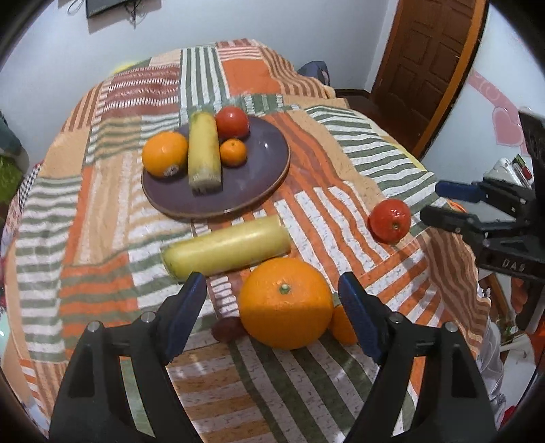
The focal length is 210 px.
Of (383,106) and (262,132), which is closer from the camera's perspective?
(262,132)

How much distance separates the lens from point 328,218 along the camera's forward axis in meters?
0.204

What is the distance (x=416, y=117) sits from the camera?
1376 mm

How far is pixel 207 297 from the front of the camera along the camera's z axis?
158 millimetres

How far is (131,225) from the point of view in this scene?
0.192 meters

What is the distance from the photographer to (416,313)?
148mm

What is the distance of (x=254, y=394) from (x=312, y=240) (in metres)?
0.140

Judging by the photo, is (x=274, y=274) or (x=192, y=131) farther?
(x=192, y=131)

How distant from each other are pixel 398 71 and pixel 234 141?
2005mm

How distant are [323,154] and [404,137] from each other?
1.703m

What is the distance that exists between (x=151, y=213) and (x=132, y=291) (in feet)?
0.285

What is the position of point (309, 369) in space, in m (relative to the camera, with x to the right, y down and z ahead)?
(0.025, 0.103, 0.115)

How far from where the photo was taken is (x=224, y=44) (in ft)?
1.492

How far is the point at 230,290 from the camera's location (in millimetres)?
163

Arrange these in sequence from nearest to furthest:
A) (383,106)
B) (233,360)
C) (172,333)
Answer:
(172,333), (233,360), (383,106)

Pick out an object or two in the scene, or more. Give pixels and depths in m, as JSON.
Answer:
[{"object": "large orange", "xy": [285, 303], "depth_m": 0.117}, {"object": "dark purple plate", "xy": [259, 177], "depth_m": 0.235}]

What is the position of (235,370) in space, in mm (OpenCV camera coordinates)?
(-26, 104, 116)

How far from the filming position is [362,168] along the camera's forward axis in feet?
0.880
